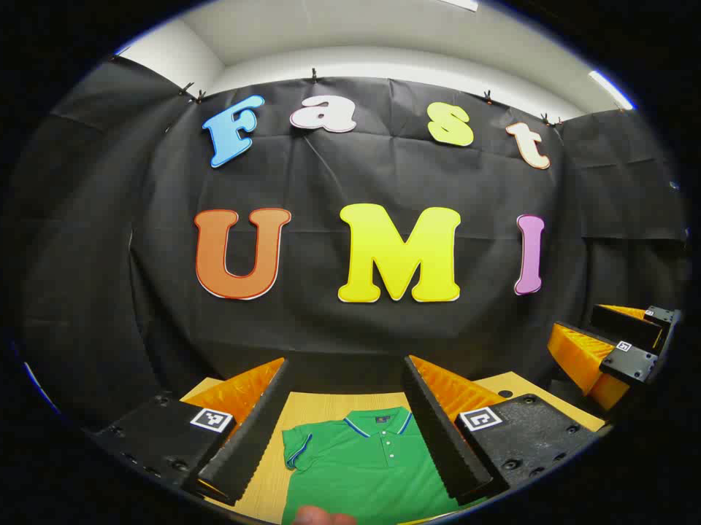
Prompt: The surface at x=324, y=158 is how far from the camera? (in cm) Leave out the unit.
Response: 60.5

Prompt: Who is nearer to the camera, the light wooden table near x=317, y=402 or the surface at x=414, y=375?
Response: surface at x=414, y=375

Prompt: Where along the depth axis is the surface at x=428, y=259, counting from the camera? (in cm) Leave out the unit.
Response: 59.1

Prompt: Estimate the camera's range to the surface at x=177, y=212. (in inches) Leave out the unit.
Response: 22.0

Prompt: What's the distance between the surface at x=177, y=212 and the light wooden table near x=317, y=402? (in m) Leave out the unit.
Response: 0.750

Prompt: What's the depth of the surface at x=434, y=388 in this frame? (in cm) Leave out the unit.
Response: 9.9

